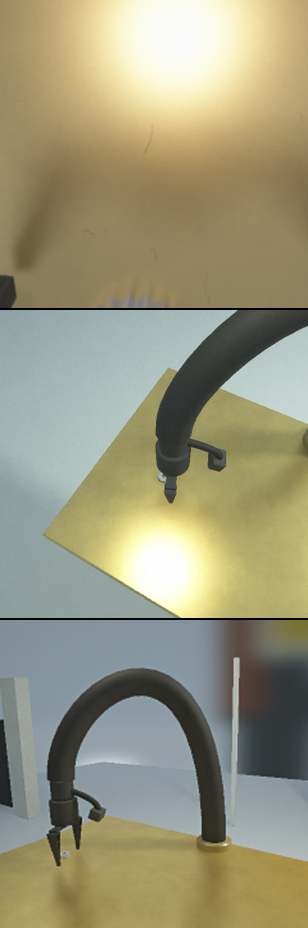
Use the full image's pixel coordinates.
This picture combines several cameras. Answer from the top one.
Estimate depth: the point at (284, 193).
Around 11.3 centimetres.
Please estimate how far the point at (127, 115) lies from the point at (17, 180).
Around 3.4 centimetres.
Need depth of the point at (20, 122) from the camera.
Around 11.1 centimetres.
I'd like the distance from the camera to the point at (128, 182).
Around 11.5 centimetres.
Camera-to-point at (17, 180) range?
Around 11.7 centimetres.
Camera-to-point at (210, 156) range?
Around 11.1 centimetres.
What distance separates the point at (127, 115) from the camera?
Around 10.9 centimetres.
